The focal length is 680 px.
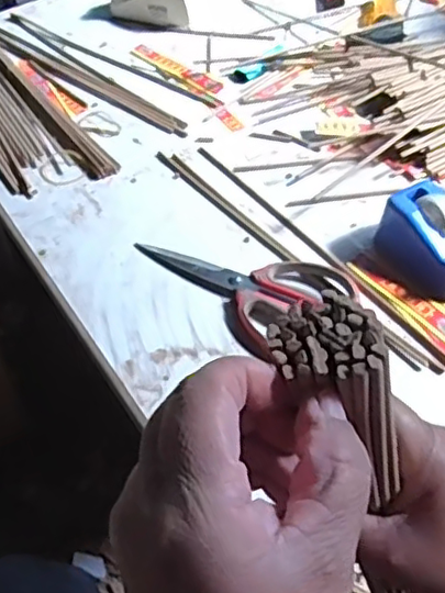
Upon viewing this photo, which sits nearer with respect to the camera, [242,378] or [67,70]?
[242,378]

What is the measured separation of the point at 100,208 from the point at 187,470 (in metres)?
0.527

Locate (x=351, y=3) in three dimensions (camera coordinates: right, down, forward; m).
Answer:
(0.165, -0.379, 0.907)

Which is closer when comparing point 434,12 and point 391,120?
point 391,120

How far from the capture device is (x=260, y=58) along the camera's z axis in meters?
0.824

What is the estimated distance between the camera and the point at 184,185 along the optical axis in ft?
2.262

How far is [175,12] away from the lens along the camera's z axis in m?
0.871

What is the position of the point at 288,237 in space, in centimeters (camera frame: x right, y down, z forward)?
(6.0, -5.4, 63.7)

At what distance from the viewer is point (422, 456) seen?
271 mm

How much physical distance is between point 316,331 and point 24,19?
2.752ft

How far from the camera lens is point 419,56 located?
2.520ft

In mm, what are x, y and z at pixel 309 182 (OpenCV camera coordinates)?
(85, -112, 683)

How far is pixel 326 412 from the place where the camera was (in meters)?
0.200

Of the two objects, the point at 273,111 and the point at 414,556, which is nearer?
the point at 414,556

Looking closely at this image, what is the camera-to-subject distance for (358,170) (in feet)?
2.290

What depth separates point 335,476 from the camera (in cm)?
18.6

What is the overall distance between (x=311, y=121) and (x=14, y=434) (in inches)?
22.13

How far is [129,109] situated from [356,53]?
0.276 meters

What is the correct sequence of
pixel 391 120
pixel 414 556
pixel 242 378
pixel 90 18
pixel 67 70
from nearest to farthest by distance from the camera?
1. pixel 242 378
2. pixel 414 556
3. pixel 391 120
4. pixel 67 70
5. pixel 90 18

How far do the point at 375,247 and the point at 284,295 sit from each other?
0.355 feet

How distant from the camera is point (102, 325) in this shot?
1.886 feet

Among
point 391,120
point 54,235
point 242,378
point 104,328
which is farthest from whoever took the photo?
point 391,120

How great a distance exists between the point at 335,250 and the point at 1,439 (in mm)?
538
